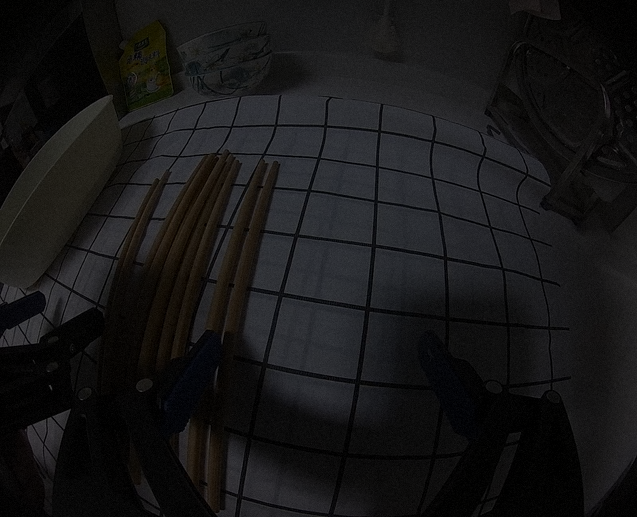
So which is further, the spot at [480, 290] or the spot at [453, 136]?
Measured from the camera, the farther of the spot at [480, 290] and the spot at [453, 136] is the spot at [453, 136].
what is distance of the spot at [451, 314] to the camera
The image puts the spot at [451, 314] at a depth of 123 millimeters.
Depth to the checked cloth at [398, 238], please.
The scene depth at the checked cloth at [398, 238] is 146 millimeters.
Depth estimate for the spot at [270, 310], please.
The camera's distance to the spot at [270, 310] comes out to 127 millimeters.
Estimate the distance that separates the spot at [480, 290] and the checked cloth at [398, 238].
The direct distance between the spot at [480, 290] and the checked cloth at [398, 238] works out to 63 millimeters.
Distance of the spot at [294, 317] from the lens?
The image puts the spot at [294, 317] at a depth of 125 millimeters.
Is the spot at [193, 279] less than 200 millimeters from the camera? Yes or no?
yes
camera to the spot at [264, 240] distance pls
Measured from the camera, the spot at [264, 240] is 146 millimeters away.
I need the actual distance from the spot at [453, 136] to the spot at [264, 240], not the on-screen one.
A straight line from the spot at [453, 136] to the spot at [264, 240] would be 175 millimeters long.
